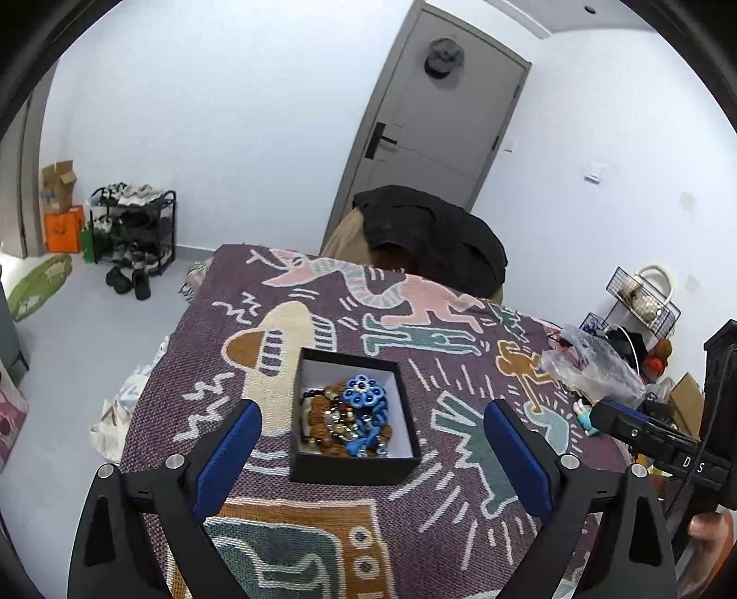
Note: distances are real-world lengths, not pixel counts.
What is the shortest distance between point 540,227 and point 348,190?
110.1cm

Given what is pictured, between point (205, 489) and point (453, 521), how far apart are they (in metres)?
0.253

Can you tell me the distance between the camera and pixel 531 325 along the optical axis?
64.5 centimetres

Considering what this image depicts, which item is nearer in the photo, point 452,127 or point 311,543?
point 311,543

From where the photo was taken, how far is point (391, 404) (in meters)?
0.288

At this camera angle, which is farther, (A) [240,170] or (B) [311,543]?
(A) [240,170]

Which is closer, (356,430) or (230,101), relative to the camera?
(356,430)

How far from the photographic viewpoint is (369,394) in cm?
27.3

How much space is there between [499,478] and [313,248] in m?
1.727

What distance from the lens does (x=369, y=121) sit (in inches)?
51.95

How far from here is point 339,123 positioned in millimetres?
1312

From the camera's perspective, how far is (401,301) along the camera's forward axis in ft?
1.732

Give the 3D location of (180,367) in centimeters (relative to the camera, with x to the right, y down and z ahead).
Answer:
(-19.9, 4.9, 24.6)

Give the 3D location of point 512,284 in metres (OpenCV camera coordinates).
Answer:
(0.734, -0.190, 1.337)

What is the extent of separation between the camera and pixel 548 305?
109.4 cm

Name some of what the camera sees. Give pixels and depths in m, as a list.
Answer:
- patterned purple blanket (438, 531): 0.208 m
- black jacket (432, 231): 0.731 m
- black open jewelry box (353, 469): 0.204 m

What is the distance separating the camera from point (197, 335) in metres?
0.292

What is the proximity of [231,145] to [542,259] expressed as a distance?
1.768 metres
